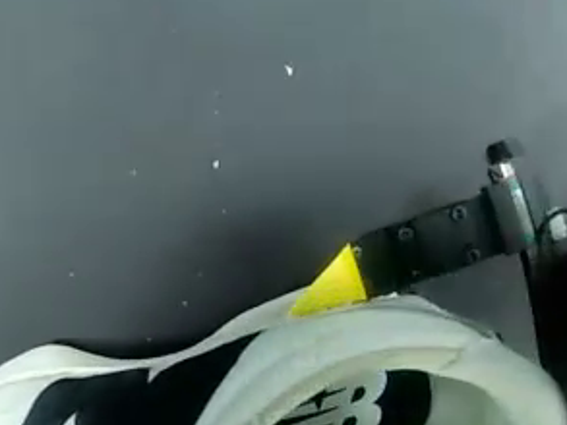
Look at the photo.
Q1. From this vantage point, how far off is the spot at (511,284), in inches? A rough figure will do.
A1. 8

Q2. From this vantage point, how far off is the spot at (62,402), in inches? A rough figure will do.
A2. 5

Q3. How far back from the lens is the spot at (115,33), in inches? A rough figure will do.
A3. 7

